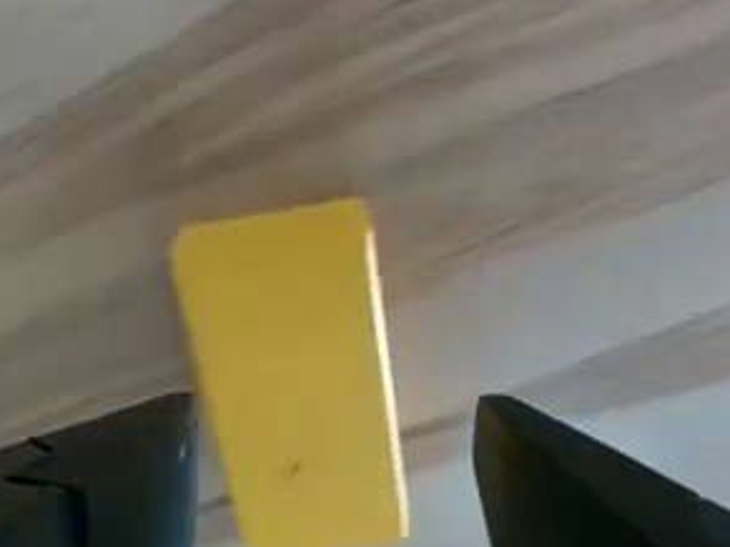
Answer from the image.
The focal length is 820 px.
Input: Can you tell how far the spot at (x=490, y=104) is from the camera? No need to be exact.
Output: 5 inches.
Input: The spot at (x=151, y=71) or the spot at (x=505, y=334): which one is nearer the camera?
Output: The spot at (x=151, y=71).
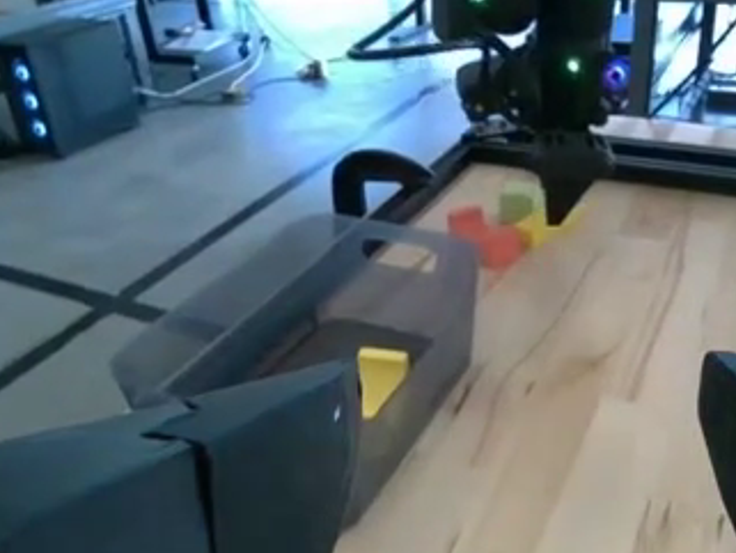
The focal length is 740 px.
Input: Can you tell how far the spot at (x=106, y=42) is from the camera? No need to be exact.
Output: 141 inches.
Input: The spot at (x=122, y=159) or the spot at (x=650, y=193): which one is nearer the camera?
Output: The spot at (x=650, y=193).
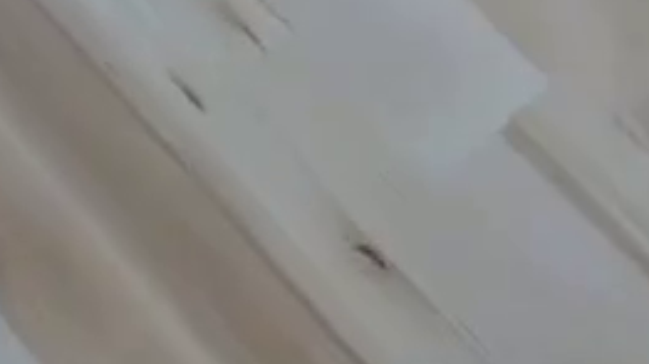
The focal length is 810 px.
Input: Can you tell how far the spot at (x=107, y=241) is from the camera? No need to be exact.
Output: 11 inches.
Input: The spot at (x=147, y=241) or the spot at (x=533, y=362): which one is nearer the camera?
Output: The spot at (x=533, y=362).
